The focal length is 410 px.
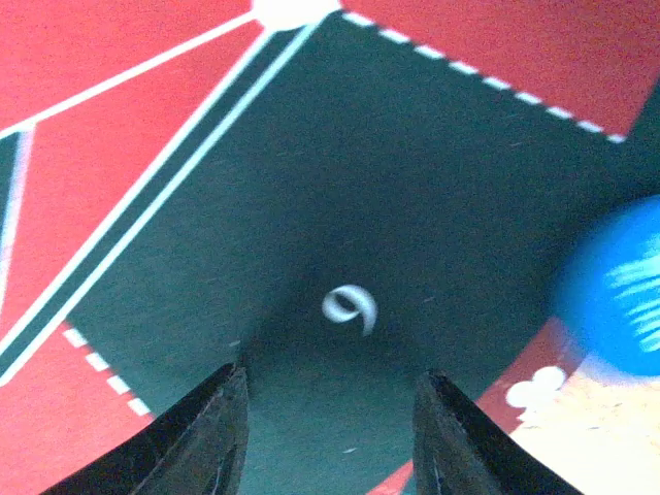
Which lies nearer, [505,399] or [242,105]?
[242,105]

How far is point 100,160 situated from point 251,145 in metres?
0.03

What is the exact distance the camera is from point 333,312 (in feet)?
0.31

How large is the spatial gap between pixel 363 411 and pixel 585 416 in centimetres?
6.2

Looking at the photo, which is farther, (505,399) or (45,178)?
(505,399)

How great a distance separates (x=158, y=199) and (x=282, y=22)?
0.04 meters

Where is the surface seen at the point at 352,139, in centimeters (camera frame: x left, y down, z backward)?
(-0.5, -2.2, -8.4)

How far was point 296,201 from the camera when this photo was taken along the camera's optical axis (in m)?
0.09

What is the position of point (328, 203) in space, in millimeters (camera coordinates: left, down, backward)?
(0, -9, -88)

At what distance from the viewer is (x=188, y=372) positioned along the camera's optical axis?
3.86 inches

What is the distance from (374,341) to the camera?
0.10m

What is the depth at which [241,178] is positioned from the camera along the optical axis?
0.09m

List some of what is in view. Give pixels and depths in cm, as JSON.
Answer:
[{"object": "blue disc", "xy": [614, 299], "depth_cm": 8.5}]

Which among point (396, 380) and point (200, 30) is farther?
point (396, 380)

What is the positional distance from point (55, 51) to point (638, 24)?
0.12 meters

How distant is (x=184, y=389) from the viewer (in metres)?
0.10

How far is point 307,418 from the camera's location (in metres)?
0.10

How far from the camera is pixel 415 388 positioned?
0.10 meters
